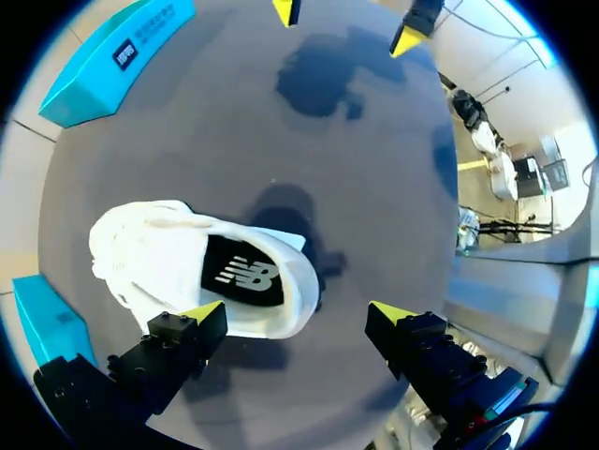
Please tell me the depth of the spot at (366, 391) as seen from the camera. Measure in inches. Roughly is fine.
9

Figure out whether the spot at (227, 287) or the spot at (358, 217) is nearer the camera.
spot at (227, 287)

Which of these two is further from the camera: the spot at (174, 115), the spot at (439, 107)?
spot at (439, 107)

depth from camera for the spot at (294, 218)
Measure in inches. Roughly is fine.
9

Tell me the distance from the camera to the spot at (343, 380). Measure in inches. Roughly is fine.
9

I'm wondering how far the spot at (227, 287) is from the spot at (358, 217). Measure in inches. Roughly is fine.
7

